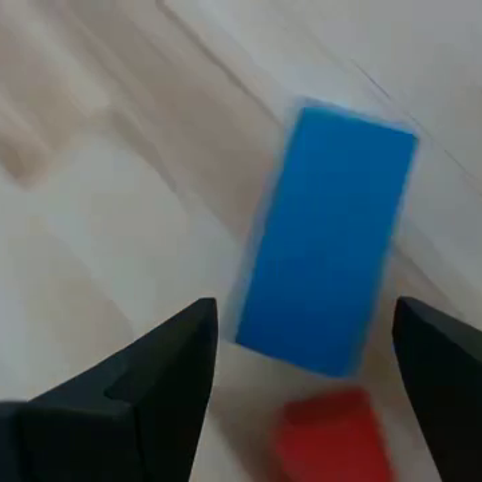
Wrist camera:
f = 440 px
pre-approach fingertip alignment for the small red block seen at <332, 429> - 0.4 centimeters right, 2.3 centimeters down
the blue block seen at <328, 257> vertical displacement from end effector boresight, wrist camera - 1.6 centimeters up
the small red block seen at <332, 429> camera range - 10.5 centimeters
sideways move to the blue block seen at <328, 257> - 0.3 centimeters right
